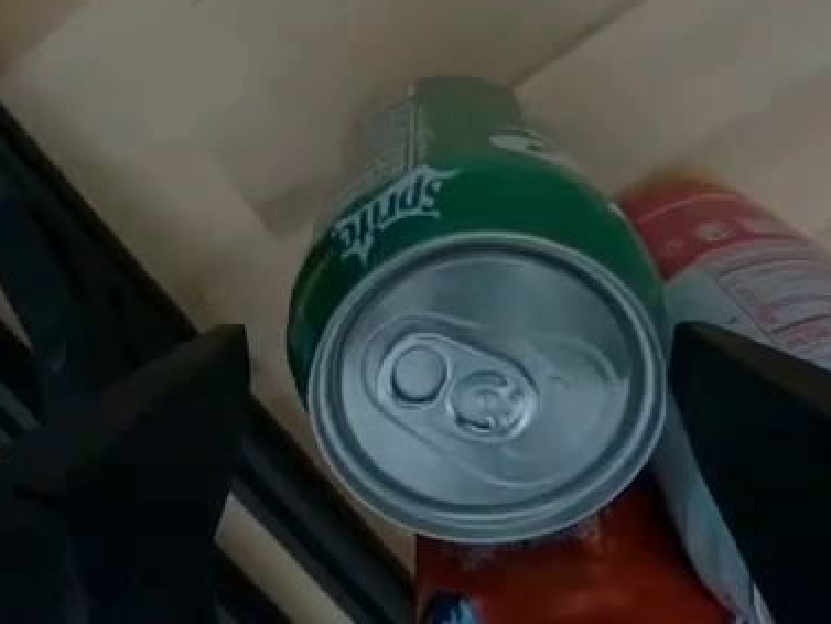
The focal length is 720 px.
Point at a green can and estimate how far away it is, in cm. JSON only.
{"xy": [483, 327], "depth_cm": 10.8}
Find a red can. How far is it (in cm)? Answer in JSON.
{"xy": [563, 569], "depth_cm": 13.8}
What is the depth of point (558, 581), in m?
0.136
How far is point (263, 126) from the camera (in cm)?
22.2
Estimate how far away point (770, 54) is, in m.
0.214
